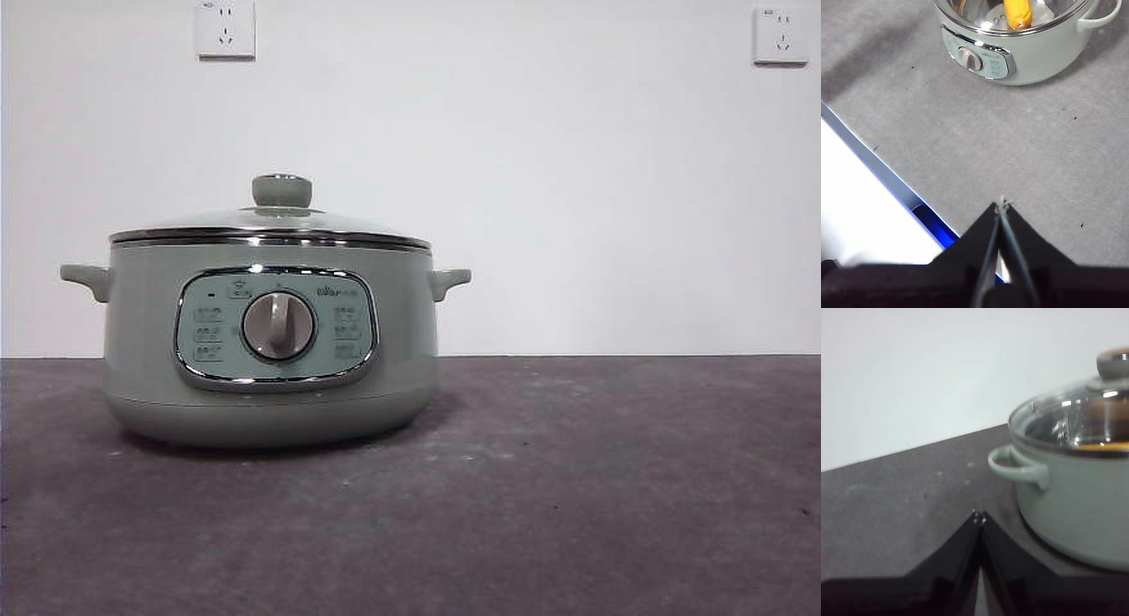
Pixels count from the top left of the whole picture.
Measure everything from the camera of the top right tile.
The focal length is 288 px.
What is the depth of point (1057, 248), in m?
0.403
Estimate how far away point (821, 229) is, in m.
0.441
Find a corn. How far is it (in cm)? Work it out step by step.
Pixel: (1017, 11)
Opposite edges: (1005, 15), (1031, 15)
Apparent size = 1031 - 1005 = 26 px
True size ≈ 4.0 cm
Depth = focal length × true size / apparent size = 288 × 4.0 / 26 = 44.3 cm
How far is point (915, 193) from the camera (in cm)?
44.6
